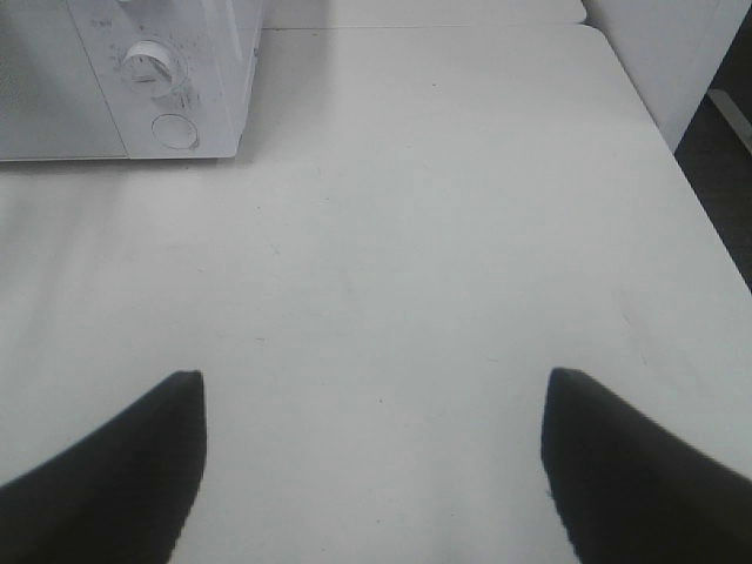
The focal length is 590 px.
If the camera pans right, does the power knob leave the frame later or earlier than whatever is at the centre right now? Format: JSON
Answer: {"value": "earlier"}
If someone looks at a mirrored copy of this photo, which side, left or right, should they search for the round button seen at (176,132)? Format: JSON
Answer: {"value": "right"}
